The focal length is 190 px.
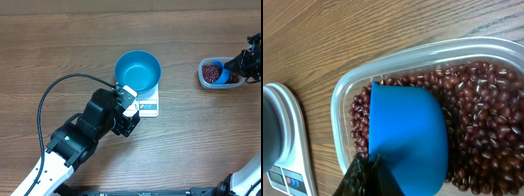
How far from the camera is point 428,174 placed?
106 mm

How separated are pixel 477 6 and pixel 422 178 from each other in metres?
0.148

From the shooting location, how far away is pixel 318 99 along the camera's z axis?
11.30 inches

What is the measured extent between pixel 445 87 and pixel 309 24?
24.1cm

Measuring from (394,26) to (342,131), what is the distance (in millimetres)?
126

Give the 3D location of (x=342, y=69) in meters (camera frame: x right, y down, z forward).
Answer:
(-0.071, -0.039, 0.254)

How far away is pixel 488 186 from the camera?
0.131 m

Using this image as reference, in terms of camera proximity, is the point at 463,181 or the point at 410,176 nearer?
the point at 410,176

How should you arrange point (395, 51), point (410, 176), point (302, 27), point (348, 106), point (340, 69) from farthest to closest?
point (302, 27), point (340, 69), point (395, 51), point (348, 106), point (410, 176)

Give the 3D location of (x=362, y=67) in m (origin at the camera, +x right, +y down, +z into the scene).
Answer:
(-0.025, -0.024, 0.145)

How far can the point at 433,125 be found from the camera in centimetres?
11.5

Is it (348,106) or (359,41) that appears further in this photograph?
(359,41)

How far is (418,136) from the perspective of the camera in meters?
0.108

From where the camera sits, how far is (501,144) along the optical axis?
0.435 feet

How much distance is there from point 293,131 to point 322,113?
0.061 metres

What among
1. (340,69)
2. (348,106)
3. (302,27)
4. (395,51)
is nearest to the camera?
(348,106)

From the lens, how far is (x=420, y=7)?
0.623ft

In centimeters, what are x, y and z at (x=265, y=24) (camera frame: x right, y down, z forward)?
(-25.6, -14.6, 34.6)

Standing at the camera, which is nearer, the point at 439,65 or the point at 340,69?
the point at 439,65

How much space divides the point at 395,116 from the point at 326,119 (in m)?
0.203

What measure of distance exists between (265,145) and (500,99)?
29.0 centimetres

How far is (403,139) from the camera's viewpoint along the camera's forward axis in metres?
0.105

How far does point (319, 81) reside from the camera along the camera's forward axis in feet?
0.924
